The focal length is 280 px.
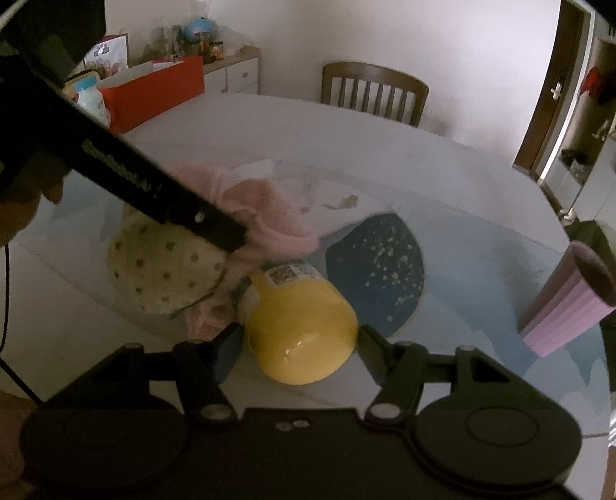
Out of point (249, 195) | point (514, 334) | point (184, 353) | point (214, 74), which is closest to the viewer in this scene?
point (184, 353)

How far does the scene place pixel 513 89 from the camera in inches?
31.63

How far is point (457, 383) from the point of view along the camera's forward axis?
6.2 cm

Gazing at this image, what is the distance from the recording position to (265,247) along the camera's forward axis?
165 mm

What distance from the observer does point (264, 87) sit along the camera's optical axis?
118.3 centimetres

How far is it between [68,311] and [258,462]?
27.3 cm

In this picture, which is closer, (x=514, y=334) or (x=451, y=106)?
(x=514, y=334)

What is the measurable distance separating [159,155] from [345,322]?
41.7 cm

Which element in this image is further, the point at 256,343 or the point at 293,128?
the point at 293,128

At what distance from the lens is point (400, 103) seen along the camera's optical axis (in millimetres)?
1044

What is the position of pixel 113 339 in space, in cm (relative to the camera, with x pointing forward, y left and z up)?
(19.6, 15.8, -6.4)

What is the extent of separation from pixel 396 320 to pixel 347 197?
0.565ft

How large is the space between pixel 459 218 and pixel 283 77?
1.162m

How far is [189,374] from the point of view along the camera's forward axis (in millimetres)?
71

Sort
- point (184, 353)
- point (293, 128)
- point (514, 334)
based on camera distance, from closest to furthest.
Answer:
point (184, 353)
point (514, 334)
point (293, 128)

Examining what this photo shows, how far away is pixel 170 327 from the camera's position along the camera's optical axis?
21.0cm

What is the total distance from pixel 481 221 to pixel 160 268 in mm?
385

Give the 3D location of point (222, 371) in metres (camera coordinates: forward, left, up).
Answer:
(0.099, 0.030, -0.041)

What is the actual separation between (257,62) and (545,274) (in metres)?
1.320

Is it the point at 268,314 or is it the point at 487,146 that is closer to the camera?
the point at 268,314

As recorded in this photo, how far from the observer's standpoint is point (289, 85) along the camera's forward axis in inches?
45.21

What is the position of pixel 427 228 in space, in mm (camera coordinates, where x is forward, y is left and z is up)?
(316, -149, 41)

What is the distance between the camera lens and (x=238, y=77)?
98.0 centimetres
